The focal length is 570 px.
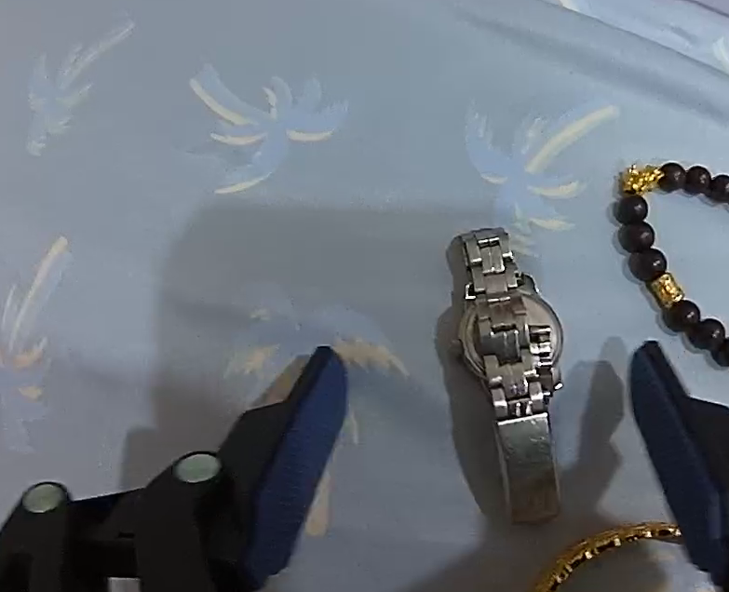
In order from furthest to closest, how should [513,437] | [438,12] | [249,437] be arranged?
[438,12] → [513,437] → [249,437]

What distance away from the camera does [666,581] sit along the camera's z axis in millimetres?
108

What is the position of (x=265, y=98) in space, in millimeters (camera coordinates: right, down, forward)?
(-31, -56, 160)

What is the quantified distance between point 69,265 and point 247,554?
0.110m

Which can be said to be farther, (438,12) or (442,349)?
(438,12)

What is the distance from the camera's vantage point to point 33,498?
7.7cm

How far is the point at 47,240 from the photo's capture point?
5.99 inches

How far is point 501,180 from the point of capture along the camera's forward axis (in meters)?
0.144

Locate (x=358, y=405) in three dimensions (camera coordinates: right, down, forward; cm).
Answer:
(-0.2, 2.5, 13.0)

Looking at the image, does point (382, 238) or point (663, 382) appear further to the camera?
point (382, 238)

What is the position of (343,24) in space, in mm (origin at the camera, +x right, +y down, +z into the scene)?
(-9, -85, 167)

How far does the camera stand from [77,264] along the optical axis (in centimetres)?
14.8

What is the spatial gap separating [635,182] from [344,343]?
0.085 meters

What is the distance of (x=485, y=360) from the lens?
0.123m

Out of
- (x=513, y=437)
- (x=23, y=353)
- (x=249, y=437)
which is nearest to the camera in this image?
(x=249, y=437)

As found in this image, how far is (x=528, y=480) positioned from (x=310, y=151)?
0.328 ft

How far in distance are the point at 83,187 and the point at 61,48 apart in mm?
68

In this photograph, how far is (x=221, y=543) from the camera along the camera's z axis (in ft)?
0.242

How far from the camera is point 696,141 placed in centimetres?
13.8

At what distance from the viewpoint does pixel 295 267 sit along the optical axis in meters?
0.142

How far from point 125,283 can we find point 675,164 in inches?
5.98

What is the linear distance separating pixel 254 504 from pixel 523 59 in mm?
141

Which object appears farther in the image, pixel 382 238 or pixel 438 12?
pixel 438 12
